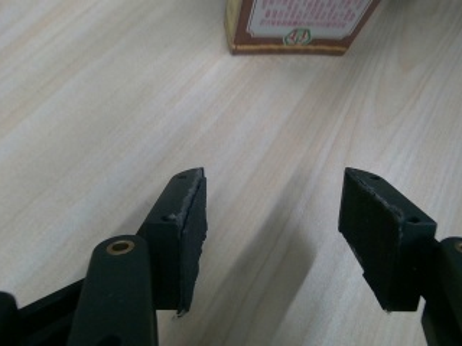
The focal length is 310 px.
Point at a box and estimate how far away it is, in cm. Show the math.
Location: (311, 26)
Opposite edges: (225, 27), (361, 27)
Size in pixels = 361 - 225 = 136 px
Physical size ≈ 6.3 cm
Depth = focal length * physical size / size in pixels = 310 * 6.3 / 136 = 14.4 cm
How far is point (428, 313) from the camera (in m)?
0.07
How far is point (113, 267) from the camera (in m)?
0.06
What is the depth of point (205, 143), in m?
0.13
